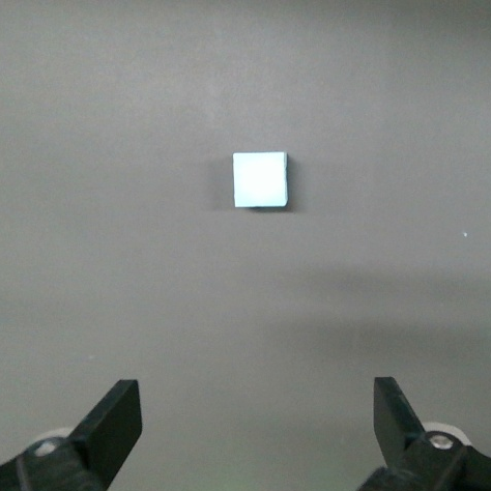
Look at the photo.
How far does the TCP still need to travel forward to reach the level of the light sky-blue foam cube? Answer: 0.311m.
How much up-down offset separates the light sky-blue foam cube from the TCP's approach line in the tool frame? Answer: 0.119m up.
